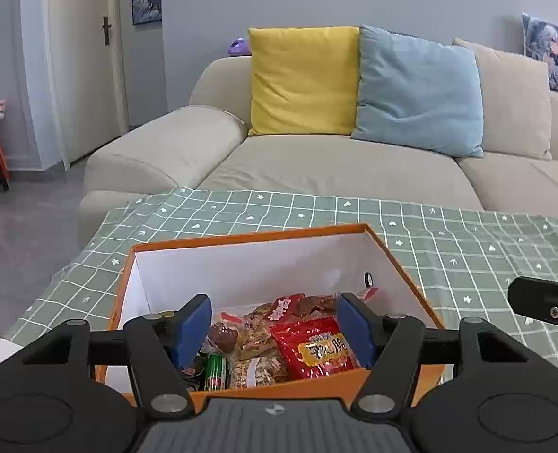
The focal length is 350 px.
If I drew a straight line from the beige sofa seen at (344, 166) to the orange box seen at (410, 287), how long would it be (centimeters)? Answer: About 61.1cm.
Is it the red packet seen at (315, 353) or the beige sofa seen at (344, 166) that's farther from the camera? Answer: The beige sofa.
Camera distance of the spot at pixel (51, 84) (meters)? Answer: About 1.843m.
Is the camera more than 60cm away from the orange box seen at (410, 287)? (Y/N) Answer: N.
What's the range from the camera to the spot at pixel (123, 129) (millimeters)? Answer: About 2807mm.
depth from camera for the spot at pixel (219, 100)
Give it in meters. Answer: About 1.318m.
